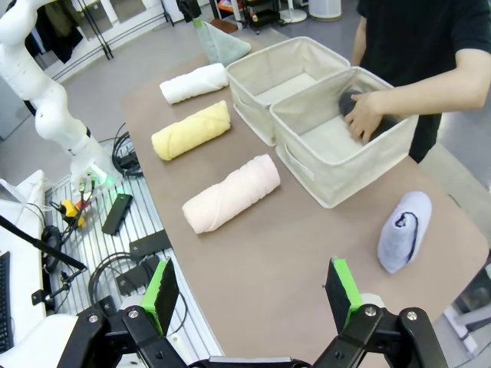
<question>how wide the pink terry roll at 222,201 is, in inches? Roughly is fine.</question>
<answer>About 3 in.</answer>
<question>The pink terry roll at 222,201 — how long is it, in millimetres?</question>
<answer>About 212 mm.</answer>
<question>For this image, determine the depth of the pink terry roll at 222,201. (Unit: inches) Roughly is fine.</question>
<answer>About 22 in.</answer>
